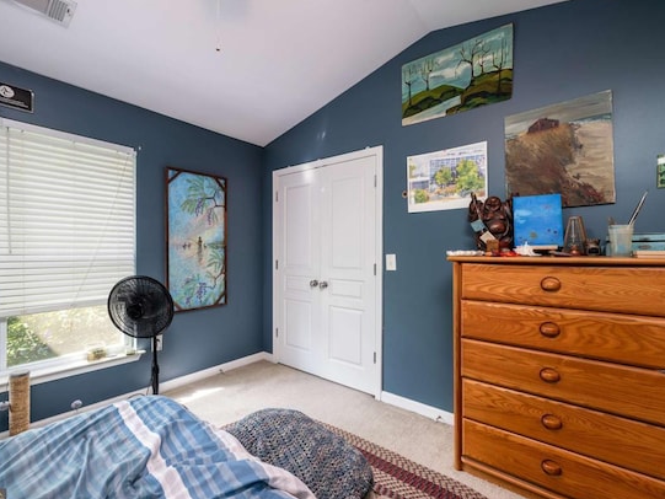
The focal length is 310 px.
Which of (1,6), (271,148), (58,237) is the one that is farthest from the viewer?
(271,148)

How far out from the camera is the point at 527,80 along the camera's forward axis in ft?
6.78

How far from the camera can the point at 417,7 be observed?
218 cm

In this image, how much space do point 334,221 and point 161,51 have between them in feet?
6.11

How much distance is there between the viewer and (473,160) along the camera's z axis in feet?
7.44

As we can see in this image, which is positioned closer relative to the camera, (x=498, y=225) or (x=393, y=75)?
(x=498, y=225)

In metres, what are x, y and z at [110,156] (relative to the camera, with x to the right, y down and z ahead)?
(-1.82, -0.76, 2.50)

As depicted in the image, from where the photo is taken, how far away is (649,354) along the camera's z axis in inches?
52.9

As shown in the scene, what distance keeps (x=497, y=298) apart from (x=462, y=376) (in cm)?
50

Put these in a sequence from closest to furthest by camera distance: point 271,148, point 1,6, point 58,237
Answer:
1. point 1,6
2. point 58,237
3. point 271,148

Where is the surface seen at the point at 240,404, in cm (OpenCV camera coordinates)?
(-76, 128, 254)

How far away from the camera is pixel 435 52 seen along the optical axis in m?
2.43

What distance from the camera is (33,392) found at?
210cm

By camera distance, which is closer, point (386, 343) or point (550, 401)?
point (550, 401)

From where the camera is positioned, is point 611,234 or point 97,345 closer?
point 611,234

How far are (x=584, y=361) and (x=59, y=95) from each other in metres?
3.64

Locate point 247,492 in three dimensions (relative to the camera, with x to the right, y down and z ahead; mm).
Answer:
(-223, 633, 805)

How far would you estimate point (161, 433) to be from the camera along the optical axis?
1.05 metres

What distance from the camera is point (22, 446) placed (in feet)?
3.29

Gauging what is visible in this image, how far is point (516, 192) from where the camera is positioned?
208 cm

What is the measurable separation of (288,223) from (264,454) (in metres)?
2.63

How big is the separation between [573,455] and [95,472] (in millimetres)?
1944

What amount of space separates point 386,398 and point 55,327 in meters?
2.64
